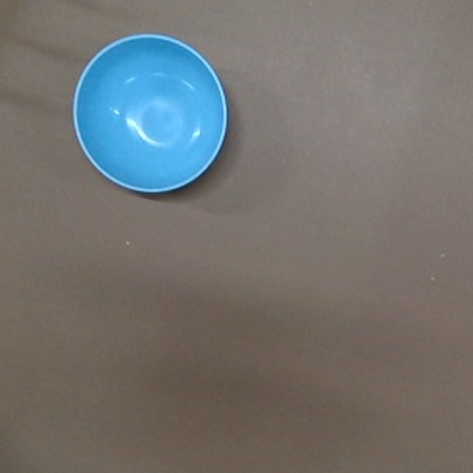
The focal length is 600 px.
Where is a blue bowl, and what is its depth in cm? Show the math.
Location: (149, 109)
Opposite edges: (149, 34), (149, 191)
Apparent size = 191 - 34 = 157 px
Physical size ≈ 13.5 cm
Distance from the camera = focal length × physical size / apparent size = 600 × 13.5 / 157 = 51.6 cm
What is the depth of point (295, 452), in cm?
61.9
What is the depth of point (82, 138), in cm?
52.9
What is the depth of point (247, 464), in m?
0.62
